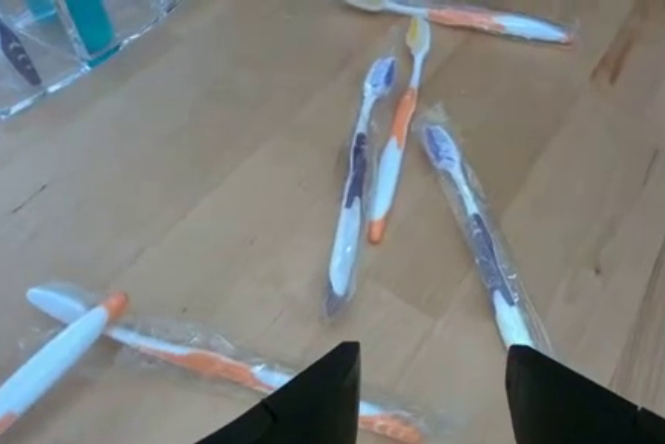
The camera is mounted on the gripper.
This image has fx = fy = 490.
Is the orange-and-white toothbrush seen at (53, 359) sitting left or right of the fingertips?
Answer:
left
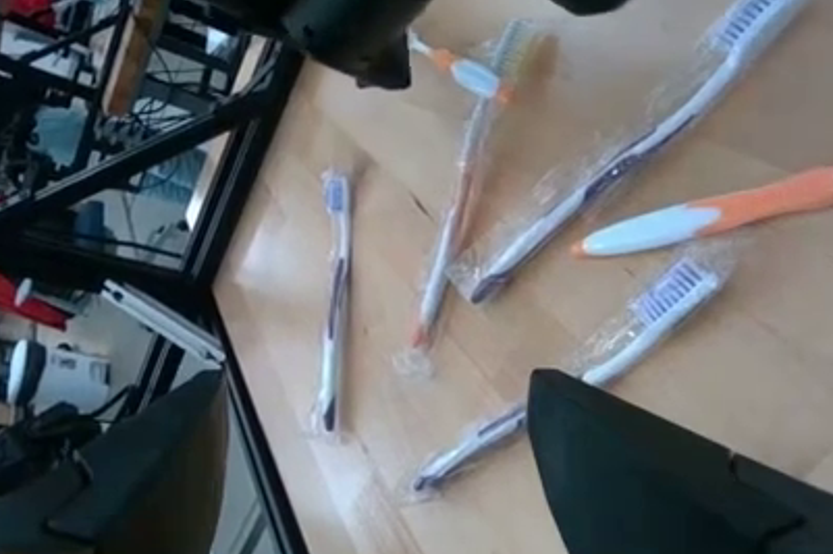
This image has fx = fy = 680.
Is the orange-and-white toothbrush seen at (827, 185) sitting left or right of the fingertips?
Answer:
right
